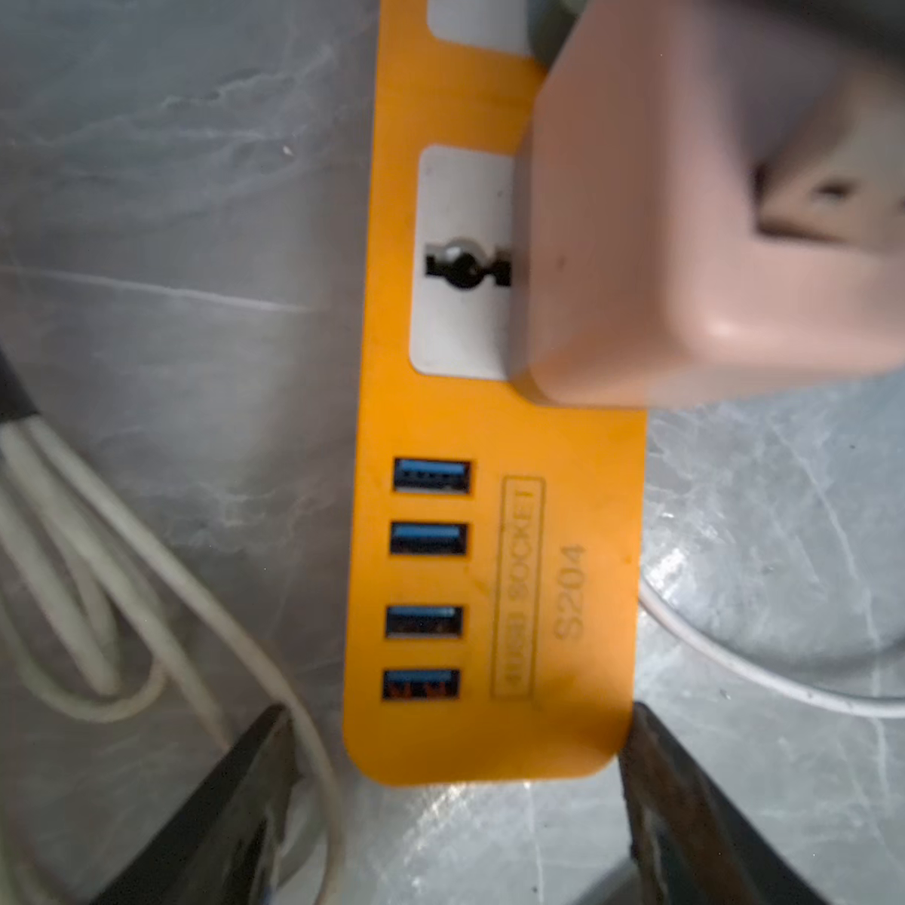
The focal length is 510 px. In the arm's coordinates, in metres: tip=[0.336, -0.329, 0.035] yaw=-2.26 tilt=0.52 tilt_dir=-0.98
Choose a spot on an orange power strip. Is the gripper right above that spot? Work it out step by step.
Orange power strip: pixel (496, 596)
Going straight down, the gripper lands at: (459, 730)
Gap right in the picture ≈ 0.005 m
Gap up in the picture ≈ 0.026 m
Picture right, in the arm's axes = (cos(yaw), sin(yaw)) = (cos(-2.26), sin(-2.26)) = (-0.636, -0.772)
Picture up, in the arm's axes = (-sin(yaw), cos(yaw)) = (0.772, -0.636)
Move = gap right · picture right + gap up · picture up = 0.005 · (-0.636, -0.772) + 0.026 · (0.772, -0.636) = (0.017, -0.020) m
Goal = tip + move = (0.336, -0.329) + (0.017, -0.020) = (0.353, -0.349) m
Length of the move = √(0.017² + (-0.020)²) = 0.026 m
Lined up (within 0.02 m)? 0.026 ≥ 0.02, so no
